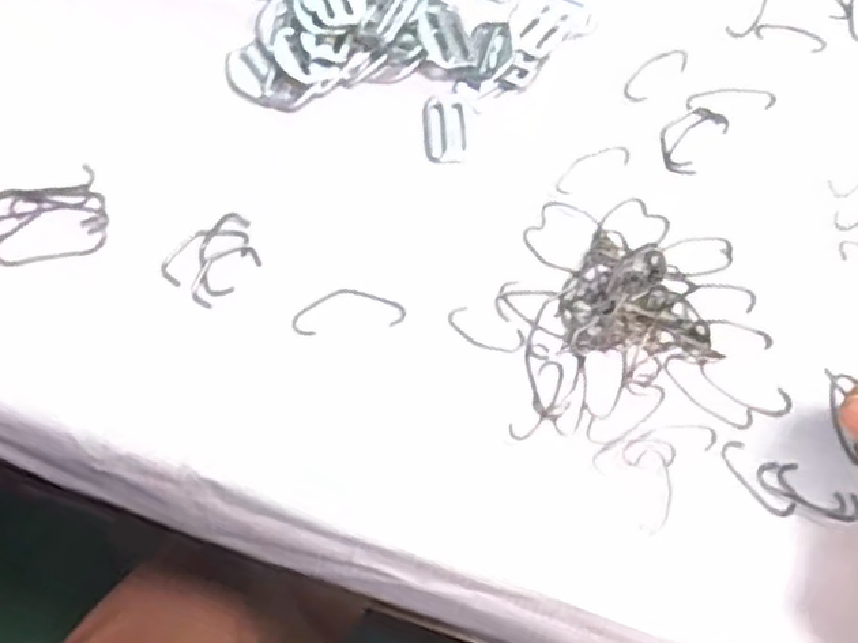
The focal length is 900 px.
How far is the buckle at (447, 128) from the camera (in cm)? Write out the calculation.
Edges: (444, 94), (447, 163)
Actual size ≈ 3.1 cm
Apparent size = √((447 - 444)² + (163 - 94)²) = 69 px
Distance from the camera = focal length · actual size / apparent size = 900 · 3.1 / 69 = 40.4 cm
